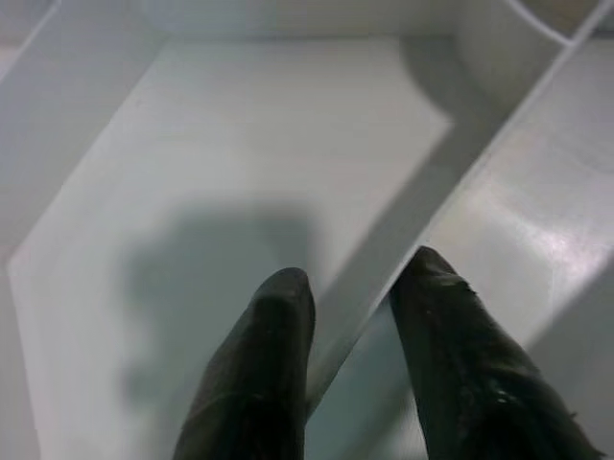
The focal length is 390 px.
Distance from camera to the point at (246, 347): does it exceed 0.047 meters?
Yes.

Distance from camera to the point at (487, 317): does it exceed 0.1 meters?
No.

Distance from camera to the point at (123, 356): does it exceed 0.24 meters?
No.

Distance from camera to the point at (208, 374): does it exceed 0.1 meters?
No.

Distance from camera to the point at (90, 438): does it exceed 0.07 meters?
Yes.

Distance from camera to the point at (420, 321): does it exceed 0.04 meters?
Yes.

